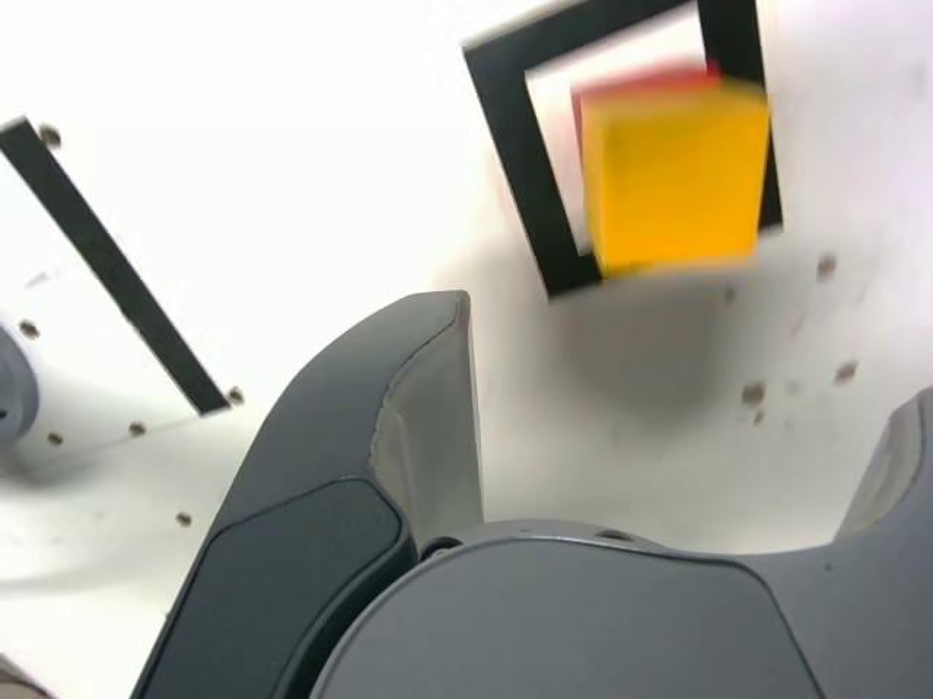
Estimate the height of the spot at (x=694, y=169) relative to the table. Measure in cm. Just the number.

8.2

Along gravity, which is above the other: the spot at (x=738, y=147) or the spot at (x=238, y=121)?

spot at (x=738, y=147)

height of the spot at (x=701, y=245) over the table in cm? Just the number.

8.2

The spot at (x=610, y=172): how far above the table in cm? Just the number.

8.2

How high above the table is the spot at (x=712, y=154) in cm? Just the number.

8.2

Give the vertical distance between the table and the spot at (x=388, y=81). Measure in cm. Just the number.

0.0

